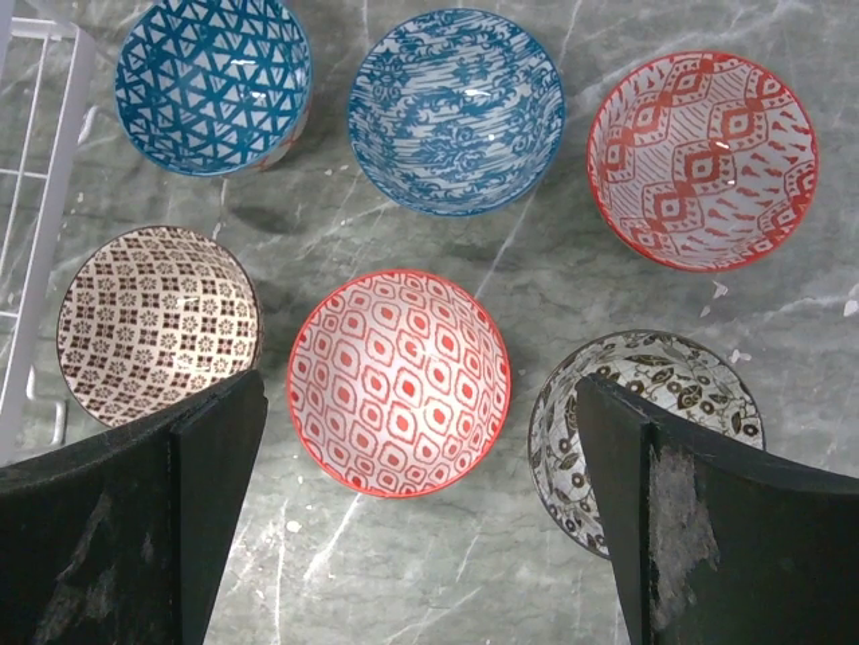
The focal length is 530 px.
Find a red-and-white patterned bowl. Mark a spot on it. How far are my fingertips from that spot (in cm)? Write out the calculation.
Where the fingertips would meet: pixel (428, 378), depth ≈ 14.9 cm
Red-and-white patterned bowl: pixel (397, 375), depth ≈ 32.3 cm
Ahead = object depth - fingertip depth = 32.3 - 14.9 = 17.4 cm
Right of the fingertips ≈ -2.2 cm
Down from the fingertips ≈ 1.8 cm
Straight-line distance = √(ahead² + right² + down²) = √(17.4² + (-2.2)² + 1.8²) = 17.6 cm
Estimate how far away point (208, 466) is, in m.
0.111
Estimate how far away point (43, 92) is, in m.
0.366
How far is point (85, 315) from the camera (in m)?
0.295
